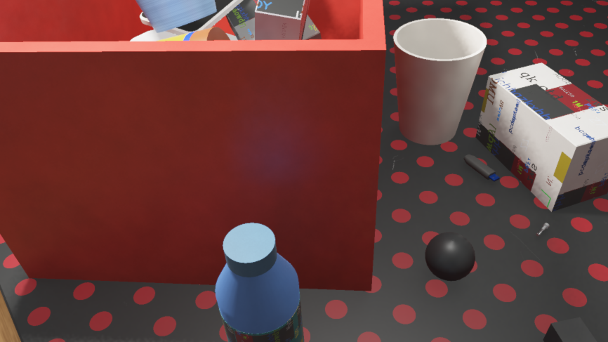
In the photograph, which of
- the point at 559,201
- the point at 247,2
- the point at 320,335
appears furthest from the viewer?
the point at 247,2

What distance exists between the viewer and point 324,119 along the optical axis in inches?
12.32

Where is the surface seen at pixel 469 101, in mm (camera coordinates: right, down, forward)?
(201, -84, 623)

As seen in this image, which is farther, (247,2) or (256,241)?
(247,2)

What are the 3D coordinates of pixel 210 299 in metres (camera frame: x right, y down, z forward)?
(-0.077, 0.107, 0.426)

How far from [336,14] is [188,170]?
1.321ft

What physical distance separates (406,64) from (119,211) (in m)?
0.30

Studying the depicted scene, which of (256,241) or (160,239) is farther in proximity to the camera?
(160,239)

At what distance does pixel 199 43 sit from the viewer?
0.970 feet

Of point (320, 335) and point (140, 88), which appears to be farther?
point (320, 335)

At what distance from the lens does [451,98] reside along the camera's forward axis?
1.694 feet

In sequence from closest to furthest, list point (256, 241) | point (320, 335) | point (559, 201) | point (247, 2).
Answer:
point (256, 241)
point (320, 335)
point (559, 201)
point (247, 2)

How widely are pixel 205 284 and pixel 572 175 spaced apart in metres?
0.34

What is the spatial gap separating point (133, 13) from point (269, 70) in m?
0.41

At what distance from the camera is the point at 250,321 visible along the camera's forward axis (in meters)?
0.30

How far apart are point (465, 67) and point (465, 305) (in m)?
0.22

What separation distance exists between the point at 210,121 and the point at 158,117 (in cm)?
3.3

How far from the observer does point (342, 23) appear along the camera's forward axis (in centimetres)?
68.3

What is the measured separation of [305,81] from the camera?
29.7cm

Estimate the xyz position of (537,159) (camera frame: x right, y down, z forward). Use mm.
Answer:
(218, -11, 479)

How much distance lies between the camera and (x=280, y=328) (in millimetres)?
314

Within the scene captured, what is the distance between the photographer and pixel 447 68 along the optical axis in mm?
487

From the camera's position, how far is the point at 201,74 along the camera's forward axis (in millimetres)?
299
